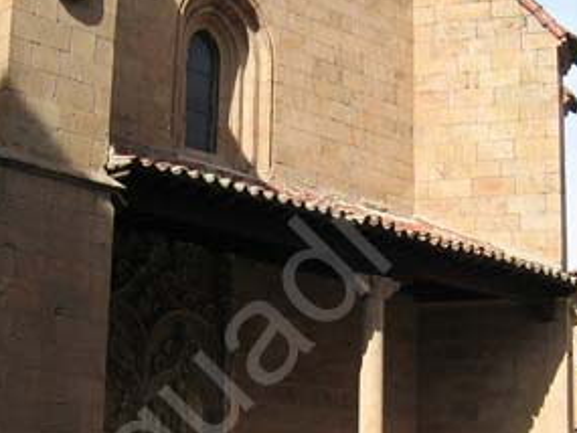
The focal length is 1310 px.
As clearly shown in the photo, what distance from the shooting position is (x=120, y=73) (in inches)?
555

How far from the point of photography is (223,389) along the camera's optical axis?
14229 millimetres

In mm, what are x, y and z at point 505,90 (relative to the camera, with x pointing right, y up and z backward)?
(2836, 1650, -17256)

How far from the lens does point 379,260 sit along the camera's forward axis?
1415 cm

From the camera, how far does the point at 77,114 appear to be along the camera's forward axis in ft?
38.6

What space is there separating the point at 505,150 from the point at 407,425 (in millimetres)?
3775

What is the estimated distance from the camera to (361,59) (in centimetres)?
1698

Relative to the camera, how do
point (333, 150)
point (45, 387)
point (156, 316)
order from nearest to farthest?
point (45, 387), point (156, 316), point (333, 150)

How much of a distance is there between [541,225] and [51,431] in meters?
7.90

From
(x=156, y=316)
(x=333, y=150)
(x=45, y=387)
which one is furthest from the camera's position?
(x=333, y=150)

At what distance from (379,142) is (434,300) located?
2.15 metres

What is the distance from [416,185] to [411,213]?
413 millimetres

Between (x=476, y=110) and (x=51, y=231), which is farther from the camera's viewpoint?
(x=476, y=110)

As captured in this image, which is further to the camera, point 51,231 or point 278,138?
point 278,138

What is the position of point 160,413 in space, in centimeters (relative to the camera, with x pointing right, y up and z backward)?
(-132, -204, -1351)

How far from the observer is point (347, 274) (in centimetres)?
1428

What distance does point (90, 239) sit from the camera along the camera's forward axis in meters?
11.5

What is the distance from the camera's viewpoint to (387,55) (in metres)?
17.3

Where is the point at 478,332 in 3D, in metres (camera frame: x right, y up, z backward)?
(2.43, -1.48, -16.62)

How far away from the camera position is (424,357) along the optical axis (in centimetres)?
1688

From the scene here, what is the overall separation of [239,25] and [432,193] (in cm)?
343

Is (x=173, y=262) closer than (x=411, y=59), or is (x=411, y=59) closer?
(x=173, y=262)

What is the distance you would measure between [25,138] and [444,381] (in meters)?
7.33
